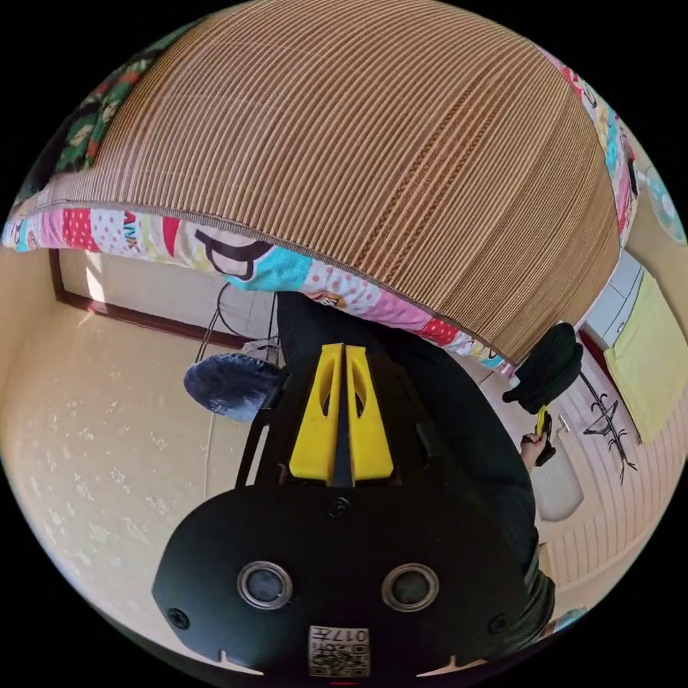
- the spot at (x=343, y=247) depth estimate: 11 inches.
- closest between the spot at (x=231, y=208) and the spot at (x=278, y=266): The spot at (x=231, y=208).
- sensor-to-spot at (x=448, y=196) distance: 9 inches.
- distance from camera to the spot at (x=244, y=213): 9 inches.
- the spot at (x=287, y=270) camera depth: 12 inches.
- the spot at (x=403, y=238) range from camera: 11 inches.
